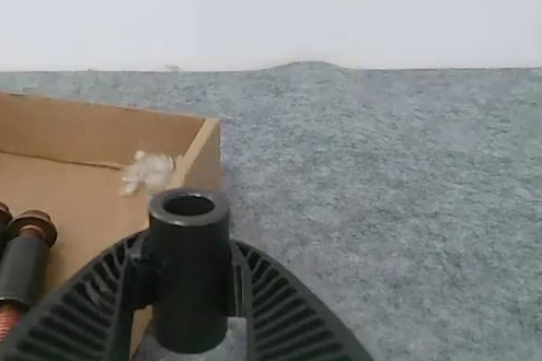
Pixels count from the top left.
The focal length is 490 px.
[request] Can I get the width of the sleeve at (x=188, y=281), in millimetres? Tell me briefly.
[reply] Measured across, the sleeve at (x=188, y=281) comes to 17 millimetres.
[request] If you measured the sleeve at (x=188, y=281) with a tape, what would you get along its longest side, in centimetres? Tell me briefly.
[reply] The span of the sleeve at (x=188, y=281) along its longest direction is 3.8 centimetres.
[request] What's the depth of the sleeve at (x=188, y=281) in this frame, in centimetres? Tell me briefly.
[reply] The sleeve at (x=188, y=281) lies at roughly 11.0 centimetres from the camera.
